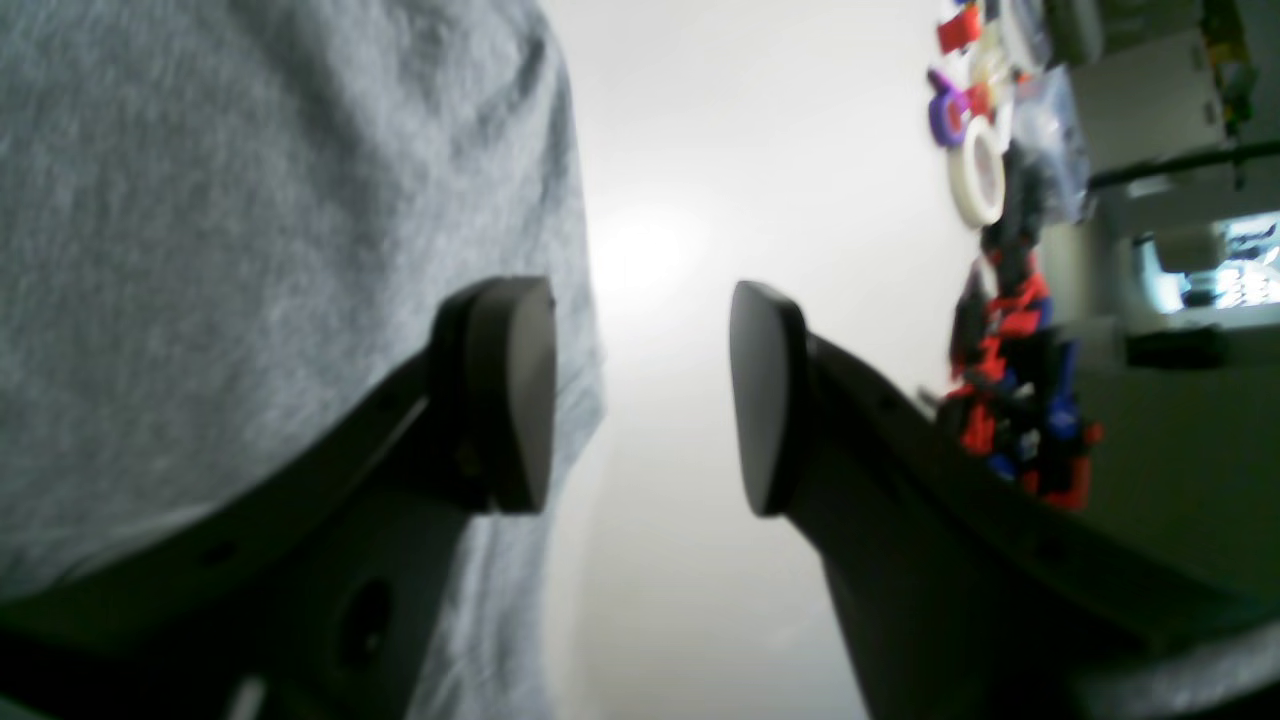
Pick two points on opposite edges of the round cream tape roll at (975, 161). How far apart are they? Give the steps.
Physical size ≈ 11.2 cm
Edges: (969, 124), (985, 225)
Apparent size = √((985 − 969)² + (225 − 124)²) = 102 px
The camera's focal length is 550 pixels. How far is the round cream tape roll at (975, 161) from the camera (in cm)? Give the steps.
Depth = focal length × physical size ÷ apparent size = 550 × 11.2 ÷ 102 = 60.4 cm
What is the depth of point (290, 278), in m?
0.17
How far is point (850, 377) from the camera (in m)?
0.08
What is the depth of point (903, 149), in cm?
52.5
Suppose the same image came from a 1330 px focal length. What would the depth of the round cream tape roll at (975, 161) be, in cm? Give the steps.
Depth = focal length × physical size ÷ apparent size = 1330 × 11.2 ÷ 102 = 146.0 cm
